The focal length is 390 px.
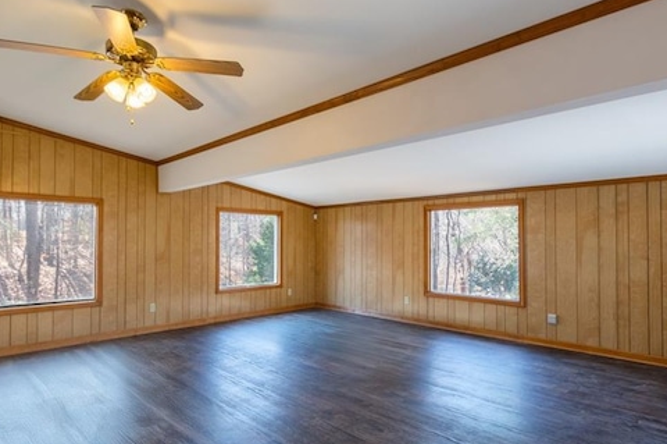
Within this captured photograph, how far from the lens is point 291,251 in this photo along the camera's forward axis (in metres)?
7.78

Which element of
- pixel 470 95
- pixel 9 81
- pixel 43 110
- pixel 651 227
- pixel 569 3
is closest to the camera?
pixel 569 3

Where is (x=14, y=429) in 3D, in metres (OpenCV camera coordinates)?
(-2.27, 1.47, 2.60)

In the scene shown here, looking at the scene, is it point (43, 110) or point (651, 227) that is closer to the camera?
point (43, 110)

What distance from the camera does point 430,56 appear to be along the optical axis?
2630mm

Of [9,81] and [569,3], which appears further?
[9,81]

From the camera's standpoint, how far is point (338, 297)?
787 centimetres

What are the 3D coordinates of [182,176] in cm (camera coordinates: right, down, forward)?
(-206, -62, 519)

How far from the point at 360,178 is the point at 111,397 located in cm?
403

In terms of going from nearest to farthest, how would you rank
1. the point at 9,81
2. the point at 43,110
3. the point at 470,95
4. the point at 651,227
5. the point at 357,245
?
the point at 470,95, the point at 9,81, the point at 43,110, the point at 651,227, the point at 357,245

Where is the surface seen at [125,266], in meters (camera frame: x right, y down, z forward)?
(-2.97, 0.63, 5.35)

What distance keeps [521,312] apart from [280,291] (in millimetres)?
4052

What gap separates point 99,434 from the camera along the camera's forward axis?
258 centimetres

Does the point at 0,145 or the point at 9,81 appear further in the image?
the point at 0,145

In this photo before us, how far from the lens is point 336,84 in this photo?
9.99 ft

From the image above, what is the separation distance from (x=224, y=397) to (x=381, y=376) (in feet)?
5.11

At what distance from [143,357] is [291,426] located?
243cm

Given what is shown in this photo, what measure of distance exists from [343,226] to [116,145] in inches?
169

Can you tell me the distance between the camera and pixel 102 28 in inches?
98.4

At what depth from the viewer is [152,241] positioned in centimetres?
566

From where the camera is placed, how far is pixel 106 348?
465 cm

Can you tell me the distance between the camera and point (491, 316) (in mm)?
5899

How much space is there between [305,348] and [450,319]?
101 inches
